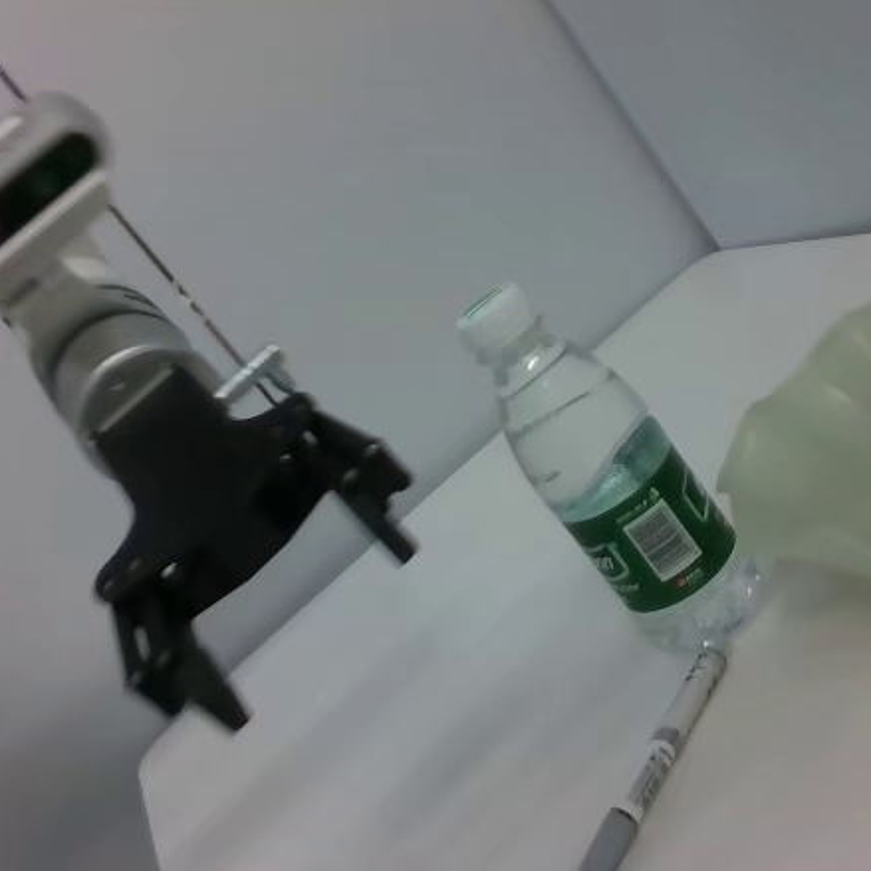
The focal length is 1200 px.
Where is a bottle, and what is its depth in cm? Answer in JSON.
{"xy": [592, 449], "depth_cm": 49.0}
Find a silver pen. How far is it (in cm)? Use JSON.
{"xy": [618, 832], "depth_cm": 44.5}
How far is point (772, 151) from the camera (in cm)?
84.2
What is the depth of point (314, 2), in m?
0.89
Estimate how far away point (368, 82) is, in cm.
90.1
